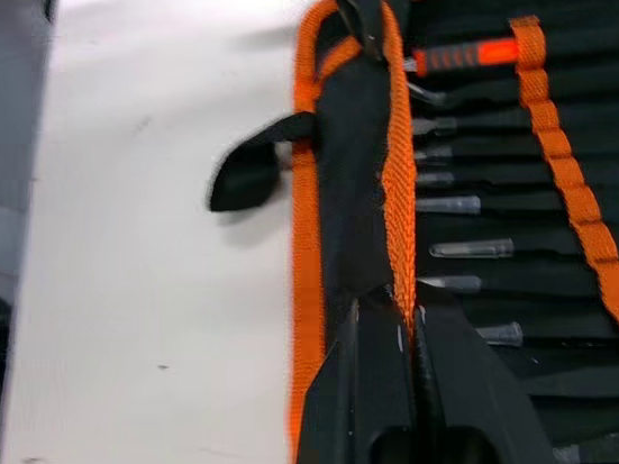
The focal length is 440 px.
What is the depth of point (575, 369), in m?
0.125
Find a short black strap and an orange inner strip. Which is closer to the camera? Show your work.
Short black strap: at (248, 173), depth ≈ 16.2 cm
Orange inner strip: at (308, 303), depth ≈ 14.2 cm
Comparison: 14.2 < 16.2
Answer: orange inner strip
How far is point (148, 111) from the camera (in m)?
0.194
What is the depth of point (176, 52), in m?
0.214
